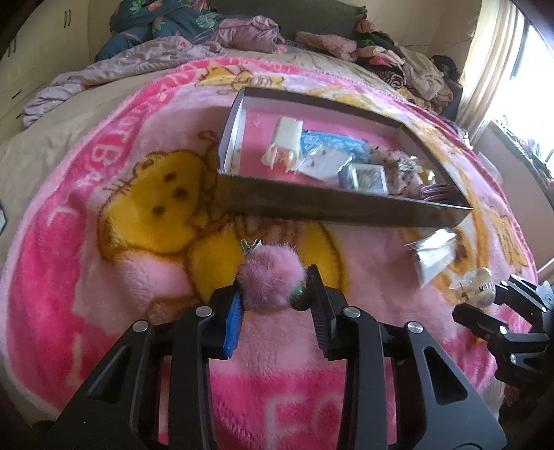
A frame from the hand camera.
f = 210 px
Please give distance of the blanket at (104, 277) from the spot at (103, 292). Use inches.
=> 0.5 inches
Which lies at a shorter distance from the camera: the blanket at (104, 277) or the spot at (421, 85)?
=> The blanket at (104, 277)
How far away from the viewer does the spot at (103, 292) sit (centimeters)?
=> 11.2 centimeters
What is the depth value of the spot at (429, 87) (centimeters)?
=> 111.7 centimeters
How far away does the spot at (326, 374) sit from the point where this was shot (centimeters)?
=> 11.2 centimeters
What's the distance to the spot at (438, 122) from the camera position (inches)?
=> 22.1 inches
